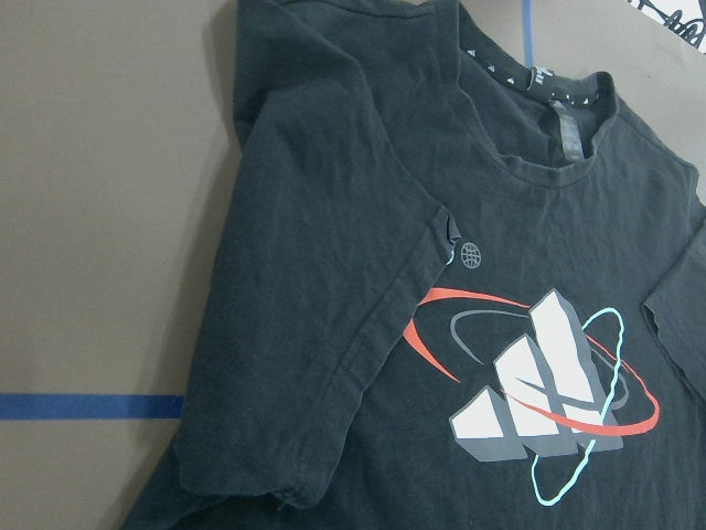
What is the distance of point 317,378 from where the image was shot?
0.246 m

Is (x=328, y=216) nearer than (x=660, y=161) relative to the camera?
Yes

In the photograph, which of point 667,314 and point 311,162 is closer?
point 311,162

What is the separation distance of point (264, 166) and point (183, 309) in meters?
0.078

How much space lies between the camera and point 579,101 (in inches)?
16.96

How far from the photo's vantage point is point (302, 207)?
10.27 inches

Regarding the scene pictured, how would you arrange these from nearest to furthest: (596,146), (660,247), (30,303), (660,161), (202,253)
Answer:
1. (30,303)
2. (202,253)
3. (596,146)
4. (660,247)
5. (660,161)

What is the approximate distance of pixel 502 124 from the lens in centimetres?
36.9

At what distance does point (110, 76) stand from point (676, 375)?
0.466 m

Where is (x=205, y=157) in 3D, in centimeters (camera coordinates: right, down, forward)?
(-7.3, -5.5, 25.5)

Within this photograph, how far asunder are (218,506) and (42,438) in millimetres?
75

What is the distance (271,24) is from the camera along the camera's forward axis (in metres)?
0.261

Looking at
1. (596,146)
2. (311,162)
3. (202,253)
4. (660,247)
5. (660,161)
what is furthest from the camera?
(660,161)

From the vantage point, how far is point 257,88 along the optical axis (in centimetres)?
26.4

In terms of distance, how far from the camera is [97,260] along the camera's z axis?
219mm

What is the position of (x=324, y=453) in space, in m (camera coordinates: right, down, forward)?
(-0.013, 0.086, 0.238)

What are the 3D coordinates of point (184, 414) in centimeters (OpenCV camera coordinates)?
(-6.8, 5.9, 20.6)

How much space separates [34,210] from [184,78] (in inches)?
3.80

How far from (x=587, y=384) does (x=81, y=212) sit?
1.113 ft

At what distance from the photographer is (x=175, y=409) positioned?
0.739ft

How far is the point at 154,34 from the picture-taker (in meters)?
0.252

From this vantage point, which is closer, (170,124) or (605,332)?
(170,124)

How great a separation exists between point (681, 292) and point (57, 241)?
1.536 ft
